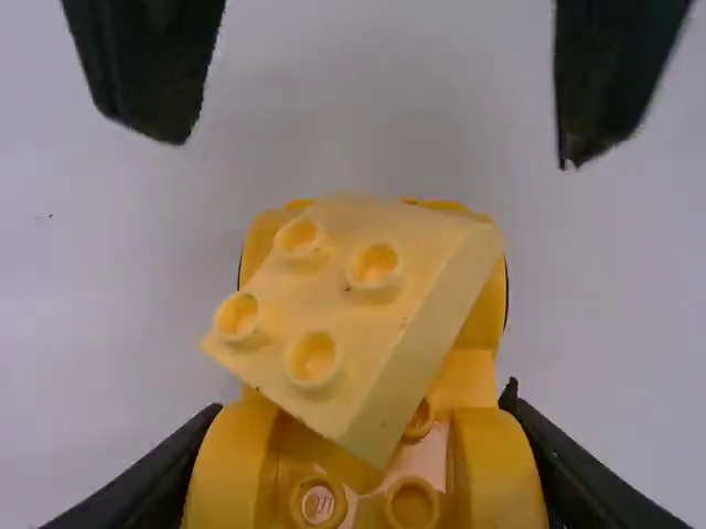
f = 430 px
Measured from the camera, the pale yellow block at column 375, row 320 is 6.5 centimeters away.
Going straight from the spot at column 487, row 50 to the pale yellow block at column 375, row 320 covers 16.7 centimeters.
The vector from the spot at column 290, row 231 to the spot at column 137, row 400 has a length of 6.5 centimeters.
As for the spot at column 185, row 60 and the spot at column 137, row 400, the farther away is the spot at column 137, row 400.
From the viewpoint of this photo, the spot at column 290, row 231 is 7.8 centimeters away.
